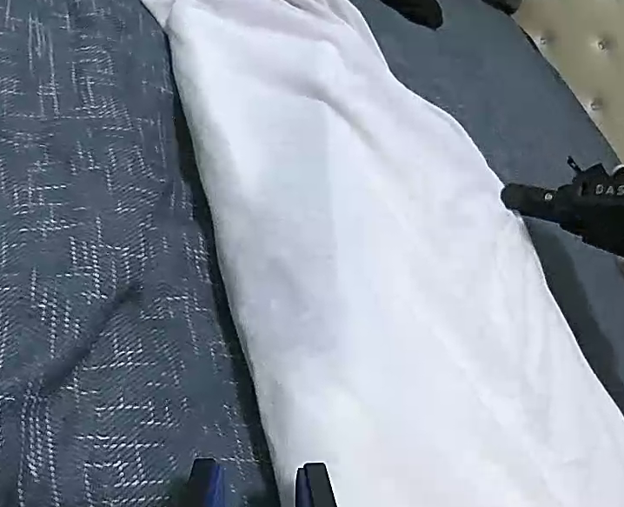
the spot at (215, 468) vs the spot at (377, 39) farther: the spot at (377, 39)
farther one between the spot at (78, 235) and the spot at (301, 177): the spot at (301, 177)
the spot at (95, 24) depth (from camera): 16.3 centimetres
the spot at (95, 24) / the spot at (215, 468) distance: 14.8 centimetres
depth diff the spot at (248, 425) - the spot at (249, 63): -5.6 centimetres
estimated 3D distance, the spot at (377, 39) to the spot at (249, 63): 27.5 centimetres
